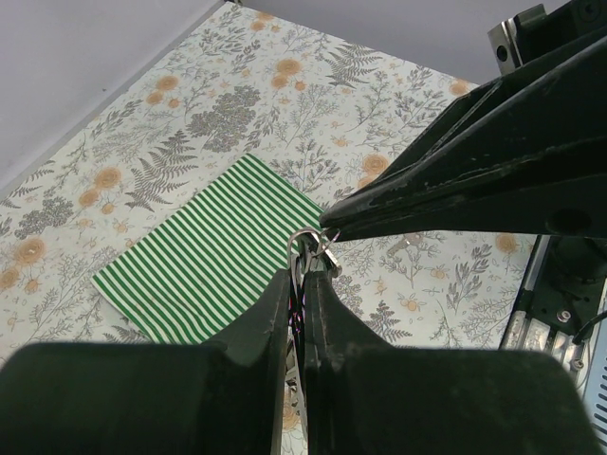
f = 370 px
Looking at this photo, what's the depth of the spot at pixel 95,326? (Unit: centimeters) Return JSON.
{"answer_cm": 45.5}

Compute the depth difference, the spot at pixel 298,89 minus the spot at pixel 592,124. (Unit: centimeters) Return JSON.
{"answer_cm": 56.2}

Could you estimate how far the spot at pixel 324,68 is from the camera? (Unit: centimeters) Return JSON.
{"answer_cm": 66.5}

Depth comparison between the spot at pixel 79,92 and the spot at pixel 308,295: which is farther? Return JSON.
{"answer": "spot at pixel 79,92"}

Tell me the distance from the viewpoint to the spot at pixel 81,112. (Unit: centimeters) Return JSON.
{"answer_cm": 63.0}

